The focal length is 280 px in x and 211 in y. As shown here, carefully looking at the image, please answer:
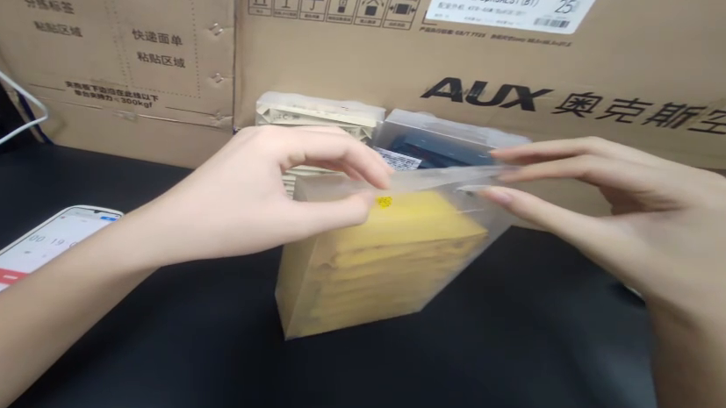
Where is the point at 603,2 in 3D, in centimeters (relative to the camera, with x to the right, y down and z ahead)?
(22.2, -24.9, 27.0)

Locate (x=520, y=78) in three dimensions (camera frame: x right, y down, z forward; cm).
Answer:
(17.1, -18.3, 32.0)

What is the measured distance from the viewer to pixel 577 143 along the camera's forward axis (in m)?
0.19

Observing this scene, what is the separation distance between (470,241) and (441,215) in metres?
0.05

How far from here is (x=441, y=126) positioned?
30.7 centimetres

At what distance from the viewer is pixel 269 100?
0.29 metres

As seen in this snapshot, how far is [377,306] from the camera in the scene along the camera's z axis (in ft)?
0.92

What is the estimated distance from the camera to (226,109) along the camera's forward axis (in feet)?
1.10

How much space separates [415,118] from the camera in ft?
1.03

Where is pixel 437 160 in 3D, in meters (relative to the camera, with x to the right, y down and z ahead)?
(0.082, -0.068, 0.334)

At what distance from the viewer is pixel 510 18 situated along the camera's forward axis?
0.27 meters

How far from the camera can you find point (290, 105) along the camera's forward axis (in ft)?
0.97

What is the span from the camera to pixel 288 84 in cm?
31.4
